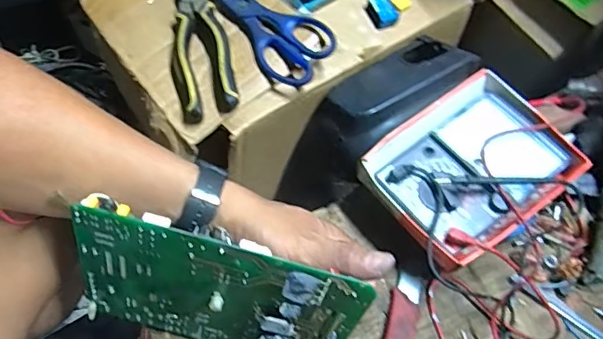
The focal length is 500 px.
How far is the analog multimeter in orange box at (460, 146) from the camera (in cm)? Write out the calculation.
Opposite edges: (399, 224), (540, 112)
Actual span ~ 16.8 cm
Span in the image = sqrt((540 - 399)**2 + (224 - 112)**2) = 180 px
Distance from the camera = focal length * actual span / span in the image = 500 * 16.8 / 180 = 46.7 cm
